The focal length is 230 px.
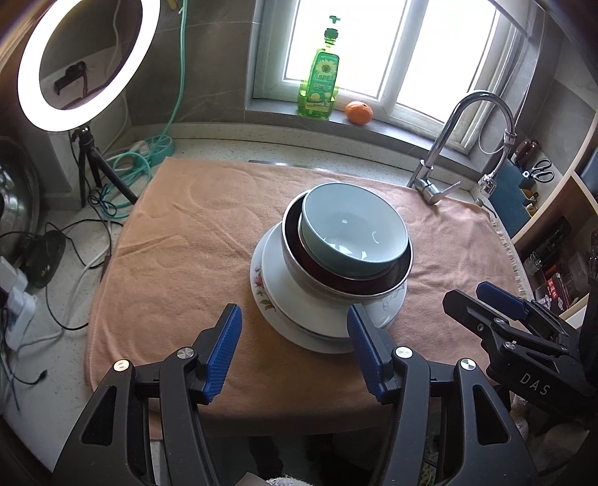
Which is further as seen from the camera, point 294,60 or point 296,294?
point 294,60

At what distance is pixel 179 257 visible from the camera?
295mm

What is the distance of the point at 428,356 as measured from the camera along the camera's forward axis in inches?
10.31

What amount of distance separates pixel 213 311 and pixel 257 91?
0.60 meters

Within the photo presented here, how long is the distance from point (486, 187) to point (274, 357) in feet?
1.98

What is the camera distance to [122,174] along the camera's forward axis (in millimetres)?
388

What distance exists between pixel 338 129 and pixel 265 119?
19.0 cm

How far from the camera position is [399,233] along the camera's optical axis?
219 millimetres

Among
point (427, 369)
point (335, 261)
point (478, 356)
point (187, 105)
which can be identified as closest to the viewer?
point (427, 369)

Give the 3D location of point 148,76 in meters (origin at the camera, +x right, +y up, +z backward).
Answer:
(-0.381, 0.445, -0.376)

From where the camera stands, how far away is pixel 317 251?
0.20 meters

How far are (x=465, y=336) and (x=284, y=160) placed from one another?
0.53 m

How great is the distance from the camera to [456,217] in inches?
17.88

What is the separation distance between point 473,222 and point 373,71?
516mm

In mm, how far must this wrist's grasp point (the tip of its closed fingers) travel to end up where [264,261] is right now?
130

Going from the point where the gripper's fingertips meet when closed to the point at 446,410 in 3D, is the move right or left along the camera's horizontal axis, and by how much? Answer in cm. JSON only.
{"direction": "right", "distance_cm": 5.5}

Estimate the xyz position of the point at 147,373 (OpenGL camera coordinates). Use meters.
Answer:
(-0.056, -0.047, -0.064)

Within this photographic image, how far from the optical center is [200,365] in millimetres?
70

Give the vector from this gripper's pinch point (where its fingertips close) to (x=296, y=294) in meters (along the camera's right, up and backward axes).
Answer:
(0.002, -0.011, -0.101)

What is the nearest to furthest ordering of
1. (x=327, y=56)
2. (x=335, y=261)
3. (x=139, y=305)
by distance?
(x=335, y=261) → (x=139, y=305) → (x=327, y=56)

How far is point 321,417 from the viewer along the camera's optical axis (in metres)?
0.21

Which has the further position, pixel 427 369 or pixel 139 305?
pixel 139 305

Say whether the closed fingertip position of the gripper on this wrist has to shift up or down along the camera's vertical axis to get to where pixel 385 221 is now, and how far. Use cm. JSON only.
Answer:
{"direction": "up", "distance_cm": 6.4}

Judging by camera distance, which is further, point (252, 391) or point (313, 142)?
point (313, 142)

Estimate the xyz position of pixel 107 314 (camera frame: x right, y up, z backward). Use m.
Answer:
(-0.251, -0.089, -0.221)

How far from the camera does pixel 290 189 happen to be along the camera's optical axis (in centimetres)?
40.6

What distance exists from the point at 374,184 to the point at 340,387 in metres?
0.40
